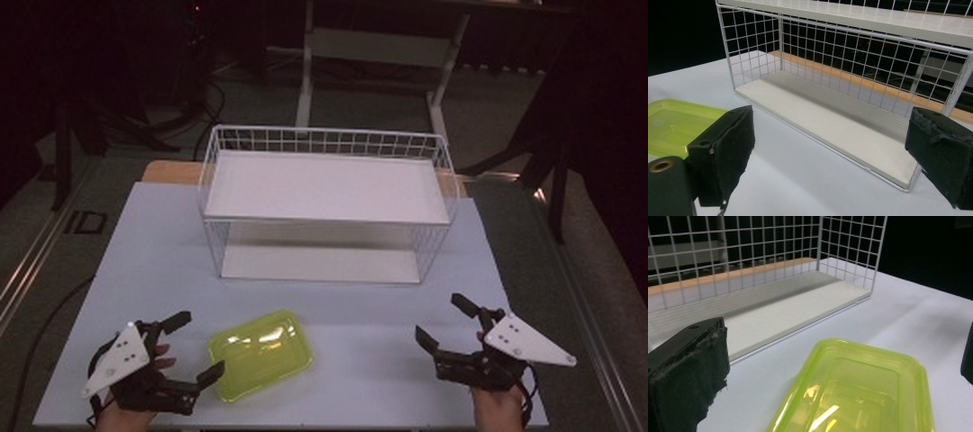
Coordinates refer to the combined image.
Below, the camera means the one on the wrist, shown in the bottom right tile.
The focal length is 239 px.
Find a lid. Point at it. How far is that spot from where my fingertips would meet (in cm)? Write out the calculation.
Where the fingertips would meet: pixel (842, 335), depth ≈ 11.4 cm
Lid: pixel (853, 401), depth ≈ 24.8 cm
Ahead = object depth - fingertip depth = 24.8 - 11.4 = 13.4 cm
Right of the fingertips ≈ 2.3 cm
Down from the fingertips ≈ 7.9 cm
Distance = sqrt(ahead^2 + right^2 + down^2) = sqrt(13.4^2 + 2.3^2 + 7.9^2) = 15.7 cm
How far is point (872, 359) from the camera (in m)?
0.309
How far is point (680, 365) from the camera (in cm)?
6.2
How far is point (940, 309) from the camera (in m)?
0.482
